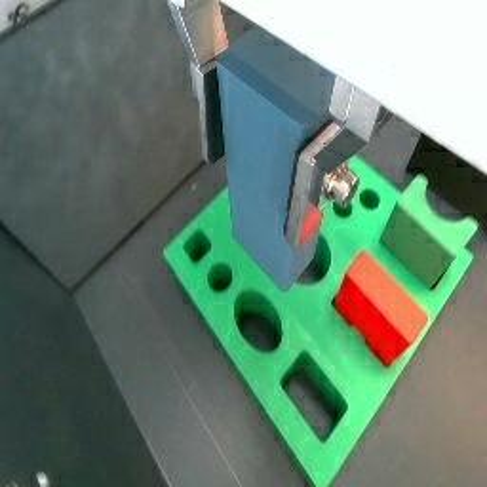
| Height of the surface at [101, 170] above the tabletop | 5.7 centimetres. |
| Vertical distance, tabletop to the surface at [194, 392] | 0.0 centimetres. |
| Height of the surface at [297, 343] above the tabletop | 4.9 centimetres. |
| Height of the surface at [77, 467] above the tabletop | 8.6 centimetres. |
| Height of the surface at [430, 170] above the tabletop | 2.0 centimetres. |
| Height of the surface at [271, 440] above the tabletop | 0.0 centimetres. |
